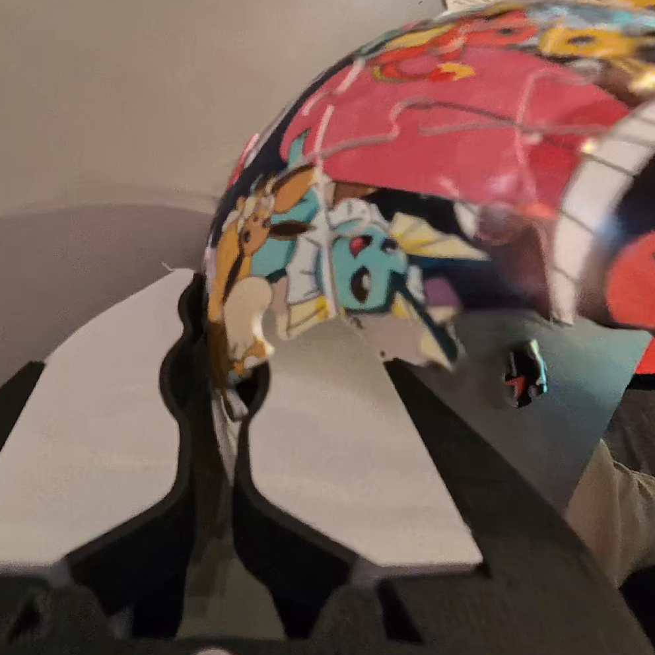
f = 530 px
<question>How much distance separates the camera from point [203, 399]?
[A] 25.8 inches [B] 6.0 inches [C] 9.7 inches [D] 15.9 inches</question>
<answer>B</answer>
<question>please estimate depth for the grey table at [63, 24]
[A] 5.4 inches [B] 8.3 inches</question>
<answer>A</answer>
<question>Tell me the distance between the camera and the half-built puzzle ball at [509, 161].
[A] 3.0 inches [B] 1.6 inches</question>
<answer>A</answer>
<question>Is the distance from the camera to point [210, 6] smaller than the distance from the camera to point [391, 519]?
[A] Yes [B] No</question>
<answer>B</answer>
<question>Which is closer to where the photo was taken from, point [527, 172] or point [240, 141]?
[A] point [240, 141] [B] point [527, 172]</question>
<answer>B</answer>
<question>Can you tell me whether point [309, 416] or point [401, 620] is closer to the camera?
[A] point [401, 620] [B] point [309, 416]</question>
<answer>A</answer>
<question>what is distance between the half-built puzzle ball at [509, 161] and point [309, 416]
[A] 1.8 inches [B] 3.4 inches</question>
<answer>A</answer>
